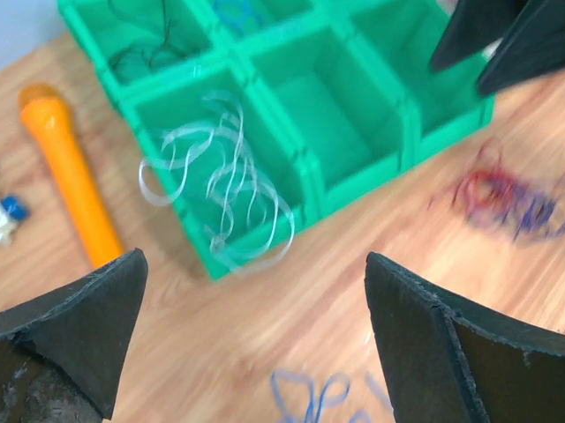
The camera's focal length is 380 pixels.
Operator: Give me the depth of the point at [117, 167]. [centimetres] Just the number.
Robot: 39.9
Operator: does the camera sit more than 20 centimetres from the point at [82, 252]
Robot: yes
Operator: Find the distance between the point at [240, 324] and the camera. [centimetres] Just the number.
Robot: 36.8
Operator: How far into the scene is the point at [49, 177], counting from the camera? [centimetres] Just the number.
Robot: 38.5
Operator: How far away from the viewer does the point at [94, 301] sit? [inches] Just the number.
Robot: 3.8
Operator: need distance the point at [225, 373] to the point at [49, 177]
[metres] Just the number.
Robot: 0.270
